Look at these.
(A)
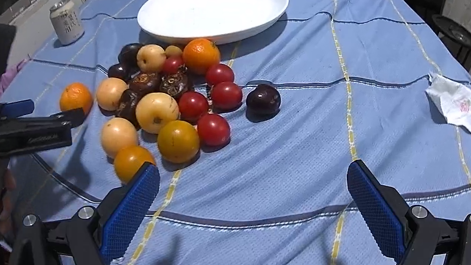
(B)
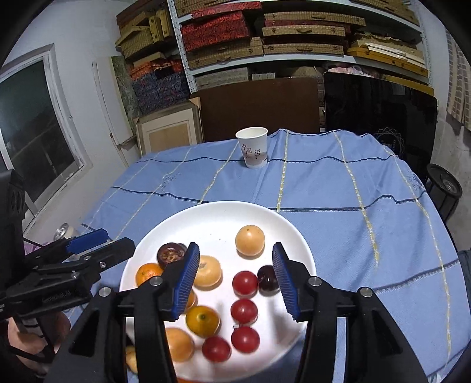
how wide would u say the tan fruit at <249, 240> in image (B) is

The tan fruit at <249, 240> in image (B) is roughly 3.9 cm across.

